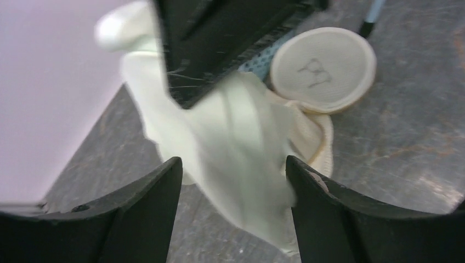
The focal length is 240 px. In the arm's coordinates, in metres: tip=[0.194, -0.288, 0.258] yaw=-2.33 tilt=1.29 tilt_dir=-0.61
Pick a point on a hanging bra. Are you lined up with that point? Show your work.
Hanging bra: at (236, 137)
Going straight down, the gripper lands at: (233, 161)
Offset right in the image ≈ 0.018 m
Offset up in the image ≈ 0.003 m
Image right, in the arm's axes = (cos(yaw), sin(yaw)) = (cos(-2.33), sin(-2.33)) = (-0.688, -0.725)
Image up, in the arm's axes = (-sin(yaw), cos(yaw)) = (0.725, -0.688)
Move = offset right * image right + offset up * image up = 0.018 * (-0.688, -0.725) + 0.003 * (0.725, -0.688) = (-0.010, -0.015) m
Target = tip + move = (0.194, -0.288) + (-0.010, -0.015) = (0.184, -0.303) m
Distance to move = sqrt((-0.010)^2 + (-0.015)^2) = 0.018 m
Lined up (within 0.02 m)? 0.018 < 0.02, so yes
